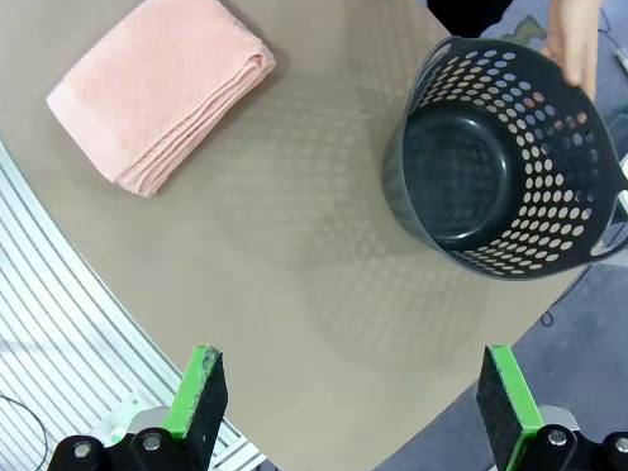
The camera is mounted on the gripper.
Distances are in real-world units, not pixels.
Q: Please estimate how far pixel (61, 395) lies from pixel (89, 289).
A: approx. 21.5 centimetres
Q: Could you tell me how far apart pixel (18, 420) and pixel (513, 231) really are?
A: approx. 93.4 centimetres
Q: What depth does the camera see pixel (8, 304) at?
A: approx. 70.8 centimetres
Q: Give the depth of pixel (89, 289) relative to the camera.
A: approx. 71.8 centimetres
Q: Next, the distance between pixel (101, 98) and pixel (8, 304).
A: approx. 46.0 centimetres
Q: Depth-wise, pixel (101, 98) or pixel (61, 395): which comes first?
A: pixel (101, 98)
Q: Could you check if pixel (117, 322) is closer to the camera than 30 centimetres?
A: no
